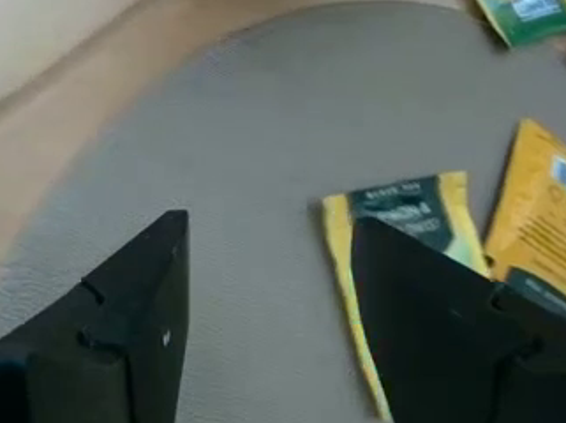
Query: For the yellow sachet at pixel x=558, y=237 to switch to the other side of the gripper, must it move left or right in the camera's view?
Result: left
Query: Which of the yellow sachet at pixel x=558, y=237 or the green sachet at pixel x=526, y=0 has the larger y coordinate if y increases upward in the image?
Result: the green sachet
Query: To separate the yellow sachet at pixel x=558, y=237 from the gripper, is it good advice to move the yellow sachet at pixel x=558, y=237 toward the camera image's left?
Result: no
